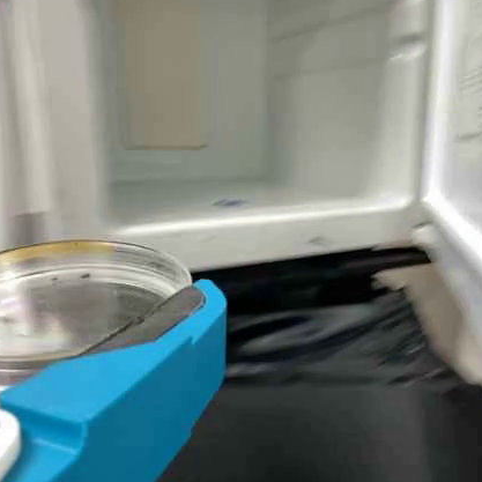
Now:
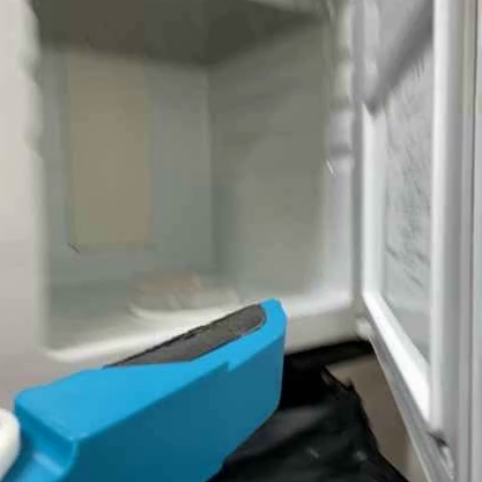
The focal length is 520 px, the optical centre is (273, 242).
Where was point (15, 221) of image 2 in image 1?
[76, 95]
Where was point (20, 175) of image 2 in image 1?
[79, 46]
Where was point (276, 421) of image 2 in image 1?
[326, 316]
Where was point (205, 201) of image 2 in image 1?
[258, 104]
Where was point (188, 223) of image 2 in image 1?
[241, 127]
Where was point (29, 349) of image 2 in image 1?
[93, 225]
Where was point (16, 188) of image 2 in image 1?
[76, 60]
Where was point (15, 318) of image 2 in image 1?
[79, 194]
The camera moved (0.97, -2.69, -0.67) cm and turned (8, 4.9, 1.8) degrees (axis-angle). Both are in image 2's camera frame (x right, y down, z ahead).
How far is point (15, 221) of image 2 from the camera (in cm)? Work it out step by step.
In image 1: (76, 95)
Lens distortion: small
With the camera's turn undone = (76, 95) rotated by (-8, -4.9, -1.8) degrees = (26, 174)
Shift in y = 174 − 221 = -47 px
Pixels from centre = 174 − 242 = -68 px
Depth = (focal length × move down − pixels from centre × move ahead) / shift = (520 × (-2.69) − (-68) × (-0.67)) / (-47) = (-1398.8 − 45.56) / (-47) = -1444.36 / (-47) = 30.7 cm
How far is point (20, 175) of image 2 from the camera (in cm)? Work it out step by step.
In image 1: (79, 46)
Lens distortion: small
With the camera's turn undone = (79, 46) rotated by (-8, -4.9, -1.8) degrees = (31, 127)
Shift in y = 127 − 175 = -48 px
Pixels from centre = 127 − 242 = -115 px
Depth = (focal length × move down − pixels from centre × move ahead) / shift = (520 × (-2.69) − (-115) × (-0.67)) / (-48) = (-1398.8 − 77.05) / (-48) = -1475.85 / (-48) = 30.7 cm
